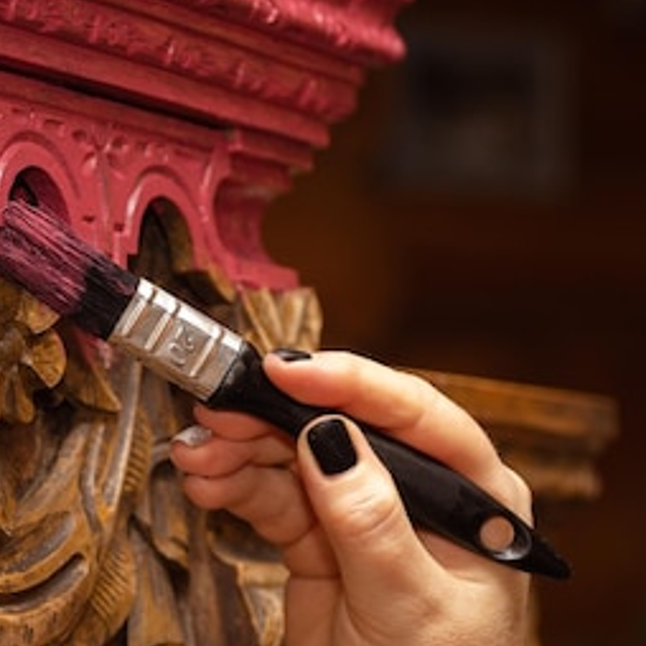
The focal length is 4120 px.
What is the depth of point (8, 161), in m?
1.216
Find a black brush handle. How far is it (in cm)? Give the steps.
Position in the image: (410, 474)
Edge pixels: (227, 372), (570, 573)
Apparent span = sqrt((570 - 227)^2 + (573 - 372)^2) = 398 px
True span ≈ 12.2 cm
Depth = focal length * true span / apparent span = 4120 * 12.2 / 398 = 126.3 cm
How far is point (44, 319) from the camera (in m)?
1.224
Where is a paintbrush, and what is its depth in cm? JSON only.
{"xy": [242, 380], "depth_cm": 123.2}
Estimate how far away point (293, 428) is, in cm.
124.3
